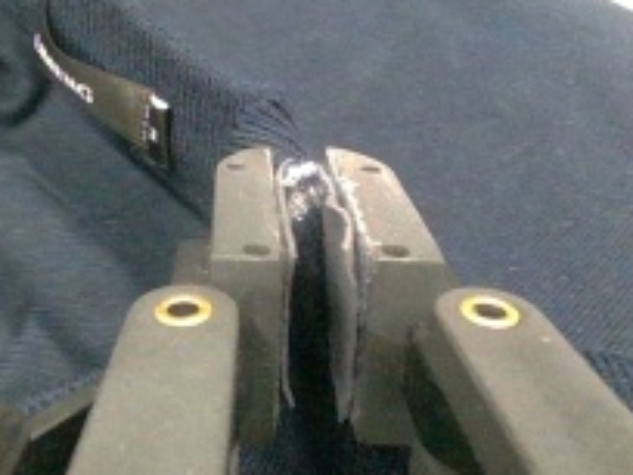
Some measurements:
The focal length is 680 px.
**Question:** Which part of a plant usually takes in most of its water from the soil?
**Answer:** The roots

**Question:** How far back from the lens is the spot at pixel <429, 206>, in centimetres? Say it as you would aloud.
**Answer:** Nineteen centimetres

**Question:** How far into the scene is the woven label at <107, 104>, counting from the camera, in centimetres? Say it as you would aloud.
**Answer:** Sixteen centimetres

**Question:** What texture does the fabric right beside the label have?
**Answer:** It has a ribbed, knitted texture with fine parallel lines.

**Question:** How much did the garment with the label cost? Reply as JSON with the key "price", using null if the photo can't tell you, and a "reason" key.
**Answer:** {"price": null, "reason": "The photo does not show what the garment cost."}

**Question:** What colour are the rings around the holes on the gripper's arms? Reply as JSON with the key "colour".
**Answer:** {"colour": "gold"}

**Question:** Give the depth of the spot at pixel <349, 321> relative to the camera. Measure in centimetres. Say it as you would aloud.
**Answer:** Nine centimetres

